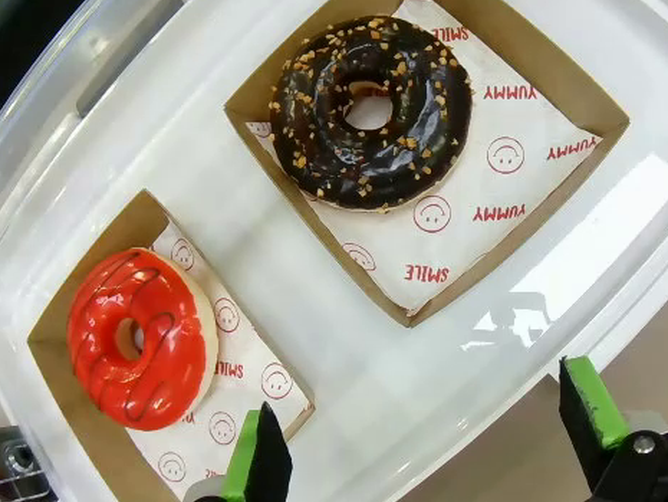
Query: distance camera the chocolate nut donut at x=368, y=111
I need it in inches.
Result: Approx. 9.3 inches
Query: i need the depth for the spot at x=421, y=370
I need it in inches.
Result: Approx. 9.2 inches
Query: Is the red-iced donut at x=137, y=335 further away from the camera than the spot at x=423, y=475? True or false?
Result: True
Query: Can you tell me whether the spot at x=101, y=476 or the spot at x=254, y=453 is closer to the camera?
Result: The spot at x=254, y=453
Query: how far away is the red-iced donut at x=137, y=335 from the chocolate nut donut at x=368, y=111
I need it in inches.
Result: Approx. 6.5 inches
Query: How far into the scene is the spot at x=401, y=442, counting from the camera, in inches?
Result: Approx. 9.1 inches
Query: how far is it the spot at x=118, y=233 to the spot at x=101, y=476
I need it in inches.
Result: Approx. 5.8 inches
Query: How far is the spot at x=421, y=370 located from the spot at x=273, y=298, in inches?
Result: Approx. 3.1 inches
